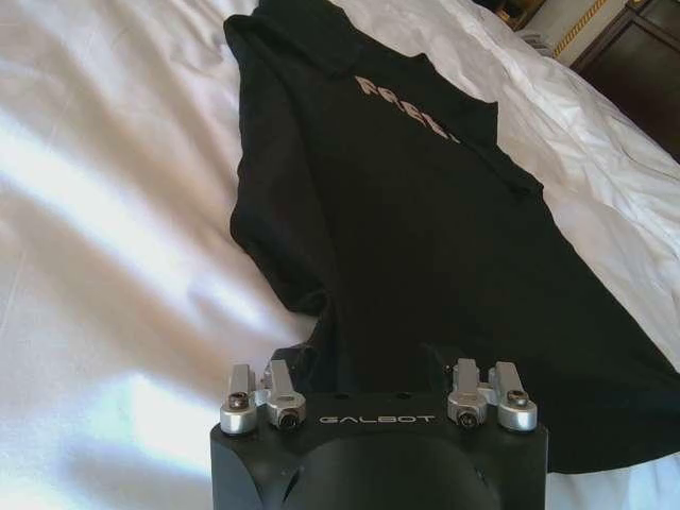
The picture puts the point at (661,53) at a depth of 1.84 meters.
A straight line from the point at (299,171) to the point at (368,184) would be 0.10 meters long.
Measured point to point, the point at (17,465) and the point at (182,452) are 0.05 meters apart.
Going straight from the point at (564,85) to the point at (336,133) covers 1.07 meters.
The camera is separated from the point at (17,465) by 0.13 meters.
